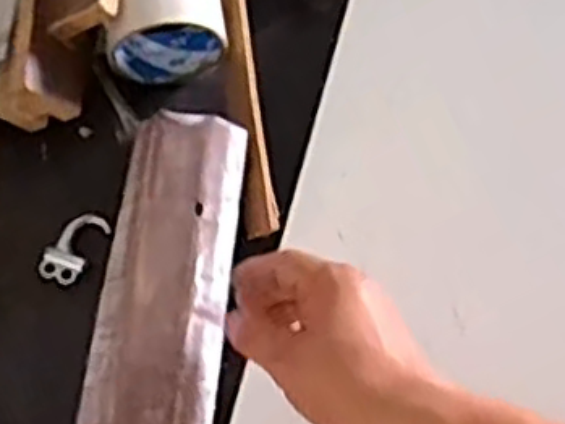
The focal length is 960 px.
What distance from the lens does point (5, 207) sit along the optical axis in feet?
2.287

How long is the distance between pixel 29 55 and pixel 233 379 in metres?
0.261

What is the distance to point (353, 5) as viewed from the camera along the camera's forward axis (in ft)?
2.457

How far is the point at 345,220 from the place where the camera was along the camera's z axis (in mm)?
669

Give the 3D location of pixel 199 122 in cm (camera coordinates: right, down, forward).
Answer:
(-5.7, -6.1, 66.7)

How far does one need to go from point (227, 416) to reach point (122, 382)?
72mm

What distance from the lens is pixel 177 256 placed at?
0.626 m

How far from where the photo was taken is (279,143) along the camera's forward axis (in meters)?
0.692

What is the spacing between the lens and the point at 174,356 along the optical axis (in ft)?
1.988

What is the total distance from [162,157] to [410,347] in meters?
0.231

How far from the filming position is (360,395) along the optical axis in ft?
1.593

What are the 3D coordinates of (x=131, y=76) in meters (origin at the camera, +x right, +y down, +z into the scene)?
(-0.110, -0.099, 0.713)

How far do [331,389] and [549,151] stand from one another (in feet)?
0.927

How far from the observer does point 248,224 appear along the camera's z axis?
2.227 feet

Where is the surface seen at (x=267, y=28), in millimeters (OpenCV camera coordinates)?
(-11, -140, 745)

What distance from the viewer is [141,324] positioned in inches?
24.05
